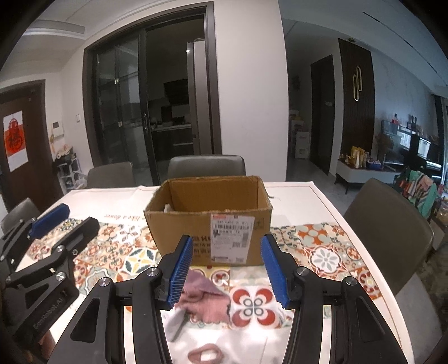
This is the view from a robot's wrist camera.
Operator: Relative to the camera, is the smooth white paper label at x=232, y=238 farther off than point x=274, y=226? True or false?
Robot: false
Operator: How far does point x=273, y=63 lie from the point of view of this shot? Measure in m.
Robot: 1.088 m
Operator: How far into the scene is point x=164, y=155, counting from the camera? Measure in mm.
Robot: 3417 mm
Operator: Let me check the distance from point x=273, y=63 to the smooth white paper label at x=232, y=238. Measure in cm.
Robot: 144.0 cm
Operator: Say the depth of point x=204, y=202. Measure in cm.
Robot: 43.4 cm
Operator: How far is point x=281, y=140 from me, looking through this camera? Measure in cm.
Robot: 139.6 cm
